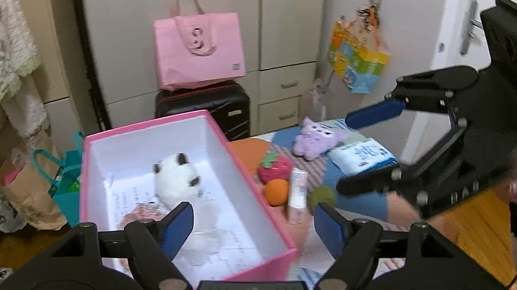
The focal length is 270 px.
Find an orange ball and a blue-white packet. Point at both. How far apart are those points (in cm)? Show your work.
Orange ball: at (277, 192), depth ≈ 40.5 cm
Blue-white packet: at (361, 154), depth ≈ 49.8 cm
Gap in the image plane ≈ 18.2 cm
Depth gap = 49.8 - 40.5 = 9.3 cm
Total distance = √(gap in the image plane² + depth gap²) = √(18.2² + 9.3²) = 20.4 cm
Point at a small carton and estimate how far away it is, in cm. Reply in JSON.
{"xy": [297, 190], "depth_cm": 39.3}
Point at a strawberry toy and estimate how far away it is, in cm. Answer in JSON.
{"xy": [276, 167], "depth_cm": 44.6}
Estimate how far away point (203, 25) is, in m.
0.917
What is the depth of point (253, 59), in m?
1.182
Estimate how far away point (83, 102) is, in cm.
109.6
